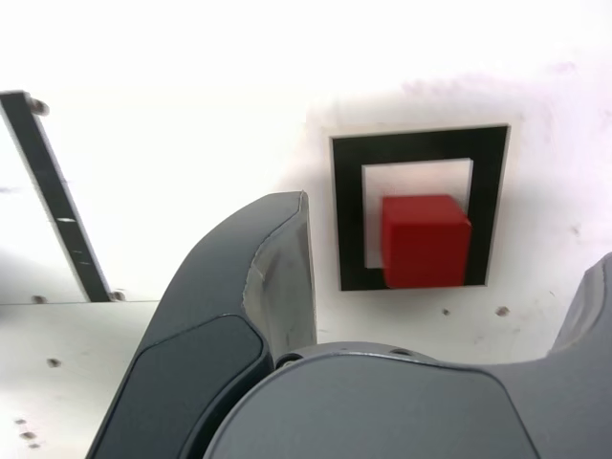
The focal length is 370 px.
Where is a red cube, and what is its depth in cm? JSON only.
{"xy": [426, 229], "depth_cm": 19.2}
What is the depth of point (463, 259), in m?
0.197
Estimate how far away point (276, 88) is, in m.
0.202
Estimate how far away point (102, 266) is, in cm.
26.3
